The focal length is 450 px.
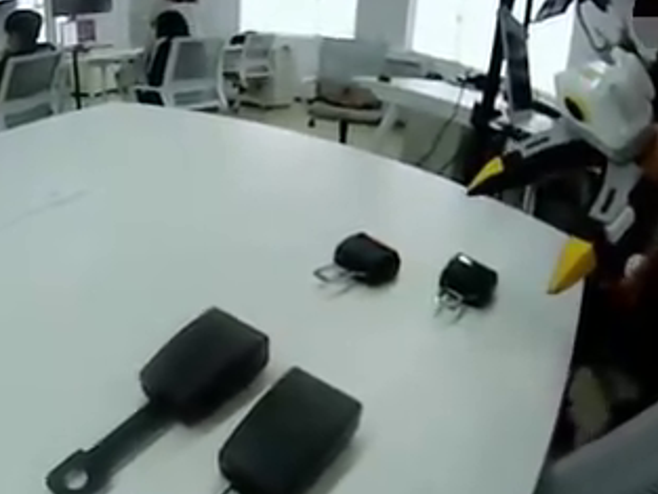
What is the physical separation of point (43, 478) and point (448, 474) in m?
0.233

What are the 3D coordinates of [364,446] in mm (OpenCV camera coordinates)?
(25, 114, 243)

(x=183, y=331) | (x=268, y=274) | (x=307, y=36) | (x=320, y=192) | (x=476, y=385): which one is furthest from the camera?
(x=307, y=36)

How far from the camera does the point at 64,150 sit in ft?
2.106

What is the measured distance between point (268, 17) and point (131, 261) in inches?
207.83

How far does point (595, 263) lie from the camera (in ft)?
1.040

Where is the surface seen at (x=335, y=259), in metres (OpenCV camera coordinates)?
(0.006, 0.011, 0.407)

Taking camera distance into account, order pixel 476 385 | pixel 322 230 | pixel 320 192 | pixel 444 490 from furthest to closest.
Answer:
pixel 320 192, pixel 322 230, pixel 476 385, pixel 444 490

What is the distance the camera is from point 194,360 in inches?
9.58

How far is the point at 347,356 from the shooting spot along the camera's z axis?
1.018 feet

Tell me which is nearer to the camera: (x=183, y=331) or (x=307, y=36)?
(x=183, y=331)

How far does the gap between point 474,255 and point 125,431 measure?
41.0 cm

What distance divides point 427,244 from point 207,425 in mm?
333

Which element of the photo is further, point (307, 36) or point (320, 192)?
point (307, 36)

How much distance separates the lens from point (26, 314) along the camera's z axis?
28.5cm

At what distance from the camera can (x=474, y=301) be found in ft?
1.336

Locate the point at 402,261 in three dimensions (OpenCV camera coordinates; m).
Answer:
(0.074, 0.013, 0.447)

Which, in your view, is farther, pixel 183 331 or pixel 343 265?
pixel 343 265

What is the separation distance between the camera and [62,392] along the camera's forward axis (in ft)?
0.756

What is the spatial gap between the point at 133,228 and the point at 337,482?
1.066ft

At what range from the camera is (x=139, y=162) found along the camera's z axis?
595mm

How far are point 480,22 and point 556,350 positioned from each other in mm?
4514

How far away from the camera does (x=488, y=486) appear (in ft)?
0.757
